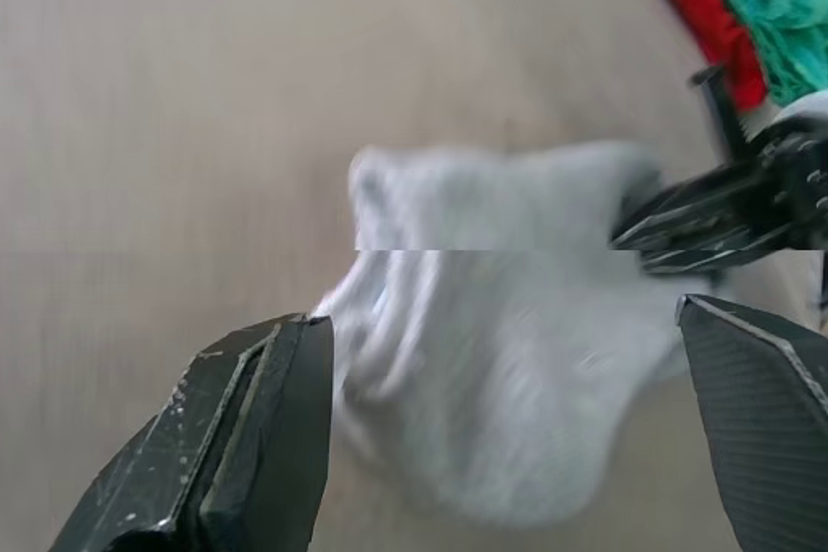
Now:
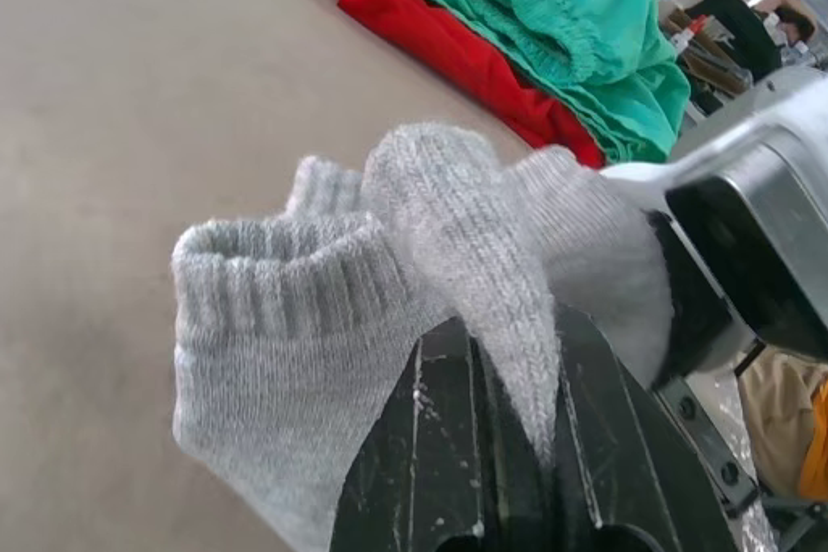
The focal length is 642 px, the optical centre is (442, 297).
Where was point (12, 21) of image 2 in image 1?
out of view
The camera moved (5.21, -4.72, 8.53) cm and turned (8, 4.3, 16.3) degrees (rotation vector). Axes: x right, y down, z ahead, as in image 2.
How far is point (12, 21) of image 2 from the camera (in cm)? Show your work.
Match in image 1: out of view, so can't triangulate
Depth ≈ 16.2 cm
